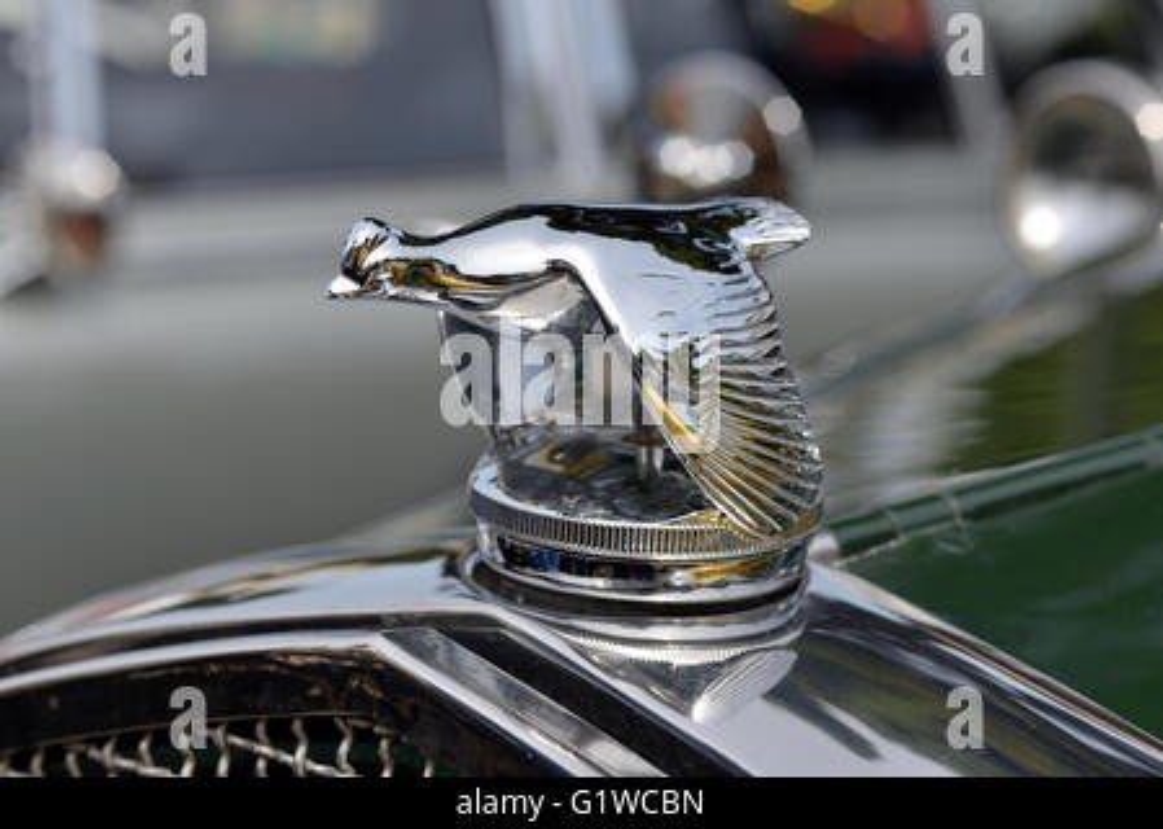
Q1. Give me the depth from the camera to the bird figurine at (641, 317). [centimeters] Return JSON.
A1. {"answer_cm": 48.4}

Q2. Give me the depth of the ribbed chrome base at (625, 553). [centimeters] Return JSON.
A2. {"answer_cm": 50.4}

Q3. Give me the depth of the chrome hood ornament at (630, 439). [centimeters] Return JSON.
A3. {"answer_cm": 53.1}

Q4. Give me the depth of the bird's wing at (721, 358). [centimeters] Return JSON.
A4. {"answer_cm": 48.9}

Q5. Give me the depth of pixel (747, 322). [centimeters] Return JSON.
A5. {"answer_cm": 49.5}

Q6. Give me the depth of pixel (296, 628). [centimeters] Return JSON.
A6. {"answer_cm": 54.0}

